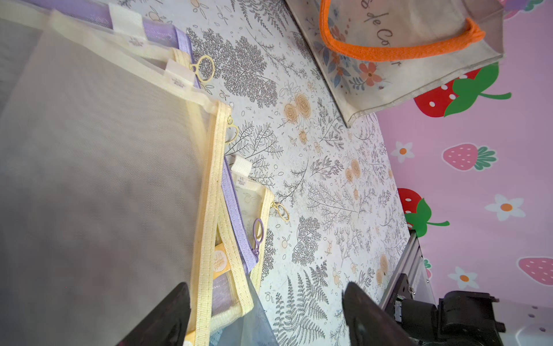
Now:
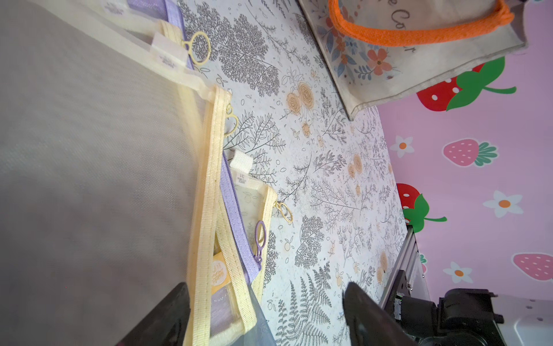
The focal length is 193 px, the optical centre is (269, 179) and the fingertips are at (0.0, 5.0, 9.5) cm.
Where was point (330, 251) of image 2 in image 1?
[327, 251]
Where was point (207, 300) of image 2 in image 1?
[209, 282]
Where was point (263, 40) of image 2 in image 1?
[262, 57]
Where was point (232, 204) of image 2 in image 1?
[232, 203]
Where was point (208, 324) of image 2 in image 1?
[209, 303]
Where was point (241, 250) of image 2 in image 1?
[240, 243]
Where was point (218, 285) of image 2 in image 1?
[219, 272]
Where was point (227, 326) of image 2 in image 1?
[227, 308]
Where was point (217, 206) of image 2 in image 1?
[218, 203]
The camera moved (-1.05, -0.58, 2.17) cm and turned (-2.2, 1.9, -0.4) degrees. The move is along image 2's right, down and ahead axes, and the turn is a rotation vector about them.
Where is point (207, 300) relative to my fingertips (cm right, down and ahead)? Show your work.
In image 1: (209, 282)
Lens distortion: small
With the camera's turn undone = (209, 282) rotated by (2.2, -1.9, 0.4) degrees = (202, 273)
Disparity in y = 273 - 300 = -27 px
Pixels from centre = 273 - 179 = 94 px
Depth = (focal length × move down - pixels from centre × move ahead) / disparity = (193 × (-0.58) - 94 × 2.17) / (-27) = (-111.94 - 203.98) / (-27) = -315.92 / (-27) = 11.7 cm
Right of the camera ≈ -3.8 cm
Down from the camera ≈ 6.8 cm
From the fingertips = (right, down, depth) - fingertips = (-3.8, 6.8, 11.7) - (0.0, 5.0, 9.5) = (-3.8, 1.8, 2.2) cm
Between the fingers? no
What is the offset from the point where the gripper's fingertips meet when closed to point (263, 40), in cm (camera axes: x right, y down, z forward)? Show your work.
In image 1: (262, 57)
Lens distortion: small
With the camera's turn undone = (262, 57) rotated by (2.2, -1.9, 0.4) degrees = (256, 46)
Disparity in x = 256 - 263 = -7 px, too small to triangulate
Depth by eye ≈ 24.5 cm
Right of the camera ≈ -0.8 cm
Down from the camera ≈ -16.5 cm
From the fingertips = (right, down, depth) - fingertips = (-0.8, -16.5, 24.5) - (0.0, 5.0, 9.5) = (-0.8, -21.5, 15.0) cm
Between the fingers? no
